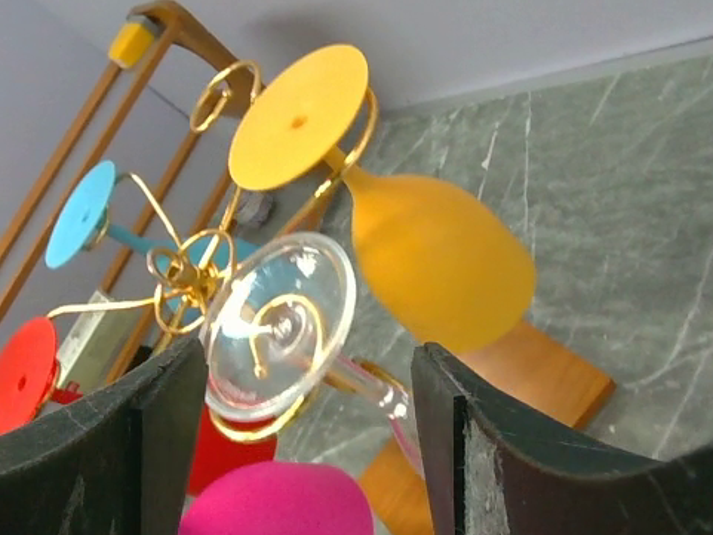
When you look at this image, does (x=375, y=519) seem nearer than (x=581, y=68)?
Yes

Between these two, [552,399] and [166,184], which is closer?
[552,399]

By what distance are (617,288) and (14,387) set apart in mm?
449

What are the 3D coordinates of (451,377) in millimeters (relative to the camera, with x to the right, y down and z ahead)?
(18, 21, 114)

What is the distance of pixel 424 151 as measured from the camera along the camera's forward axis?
0.71 meters

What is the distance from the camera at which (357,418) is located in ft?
1.92

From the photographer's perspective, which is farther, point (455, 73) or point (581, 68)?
point (455, 73)

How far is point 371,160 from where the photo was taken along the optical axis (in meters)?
0.76

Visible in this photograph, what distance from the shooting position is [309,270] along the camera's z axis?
0.662ft

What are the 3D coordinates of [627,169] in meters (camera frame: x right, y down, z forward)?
(0.246, -0.089, 0.540)

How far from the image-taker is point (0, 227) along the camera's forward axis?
2.420 ft

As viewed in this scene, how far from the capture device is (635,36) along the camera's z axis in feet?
1.94

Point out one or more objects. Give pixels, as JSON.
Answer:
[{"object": "clear wine glass", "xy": [279, 323]}]

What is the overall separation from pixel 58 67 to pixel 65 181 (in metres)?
0.31

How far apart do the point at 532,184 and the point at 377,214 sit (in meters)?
0.36

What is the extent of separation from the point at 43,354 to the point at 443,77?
22.70 inches

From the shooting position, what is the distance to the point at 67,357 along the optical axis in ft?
1.96

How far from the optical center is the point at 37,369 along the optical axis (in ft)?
0.98
